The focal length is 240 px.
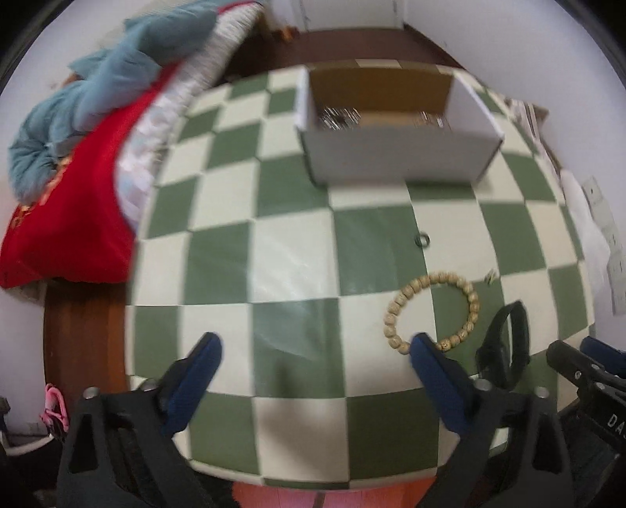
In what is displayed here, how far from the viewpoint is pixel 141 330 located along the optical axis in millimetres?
204

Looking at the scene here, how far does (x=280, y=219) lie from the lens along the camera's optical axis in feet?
0.719

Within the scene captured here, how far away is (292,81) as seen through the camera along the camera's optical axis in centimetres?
30.0

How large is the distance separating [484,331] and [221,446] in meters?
0.253

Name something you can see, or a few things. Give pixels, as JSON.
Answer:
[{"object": "bead bracelet", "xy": [432, 310]}]

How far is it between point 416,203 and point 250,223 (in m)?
0.159

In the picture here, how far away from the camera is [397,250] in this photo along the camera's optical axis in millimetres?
195

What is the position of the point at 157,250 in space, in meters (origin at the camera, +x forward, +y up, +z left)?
(0.231, 0.017, 0.181)

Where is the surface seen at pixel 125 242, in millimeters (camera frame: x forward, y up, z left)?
(341, 43, 354)

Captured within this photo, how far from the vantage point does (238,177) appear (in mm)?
244

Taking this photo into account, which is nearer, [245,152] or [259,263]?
[259,263]

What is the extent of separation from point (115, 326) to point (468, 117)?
3.851 ft

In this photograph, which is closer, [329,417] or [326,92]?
[329,417]

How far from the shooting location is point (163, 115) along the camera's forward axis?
0.333 metres

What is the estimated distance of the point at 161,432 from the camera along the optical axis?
1.80 inches

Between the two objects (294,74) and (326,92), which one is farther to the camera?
(294,74)

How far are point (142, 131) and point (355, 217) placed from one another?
414 mm

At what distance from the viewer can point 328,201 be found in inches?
8.59
